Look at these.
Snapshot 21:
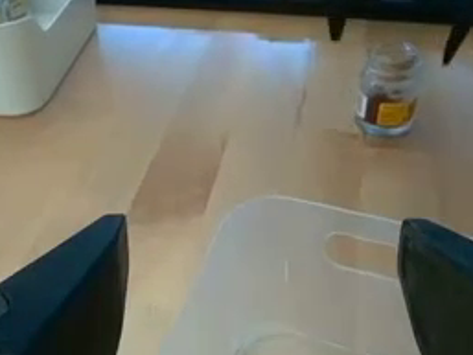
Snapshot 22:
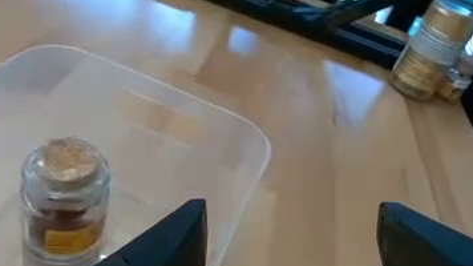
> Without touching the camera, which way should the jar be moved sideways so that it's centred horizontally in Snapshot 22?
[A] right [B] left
[A] right
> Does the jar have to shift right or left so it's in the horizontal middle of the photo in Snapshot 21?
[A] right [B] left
[B] left
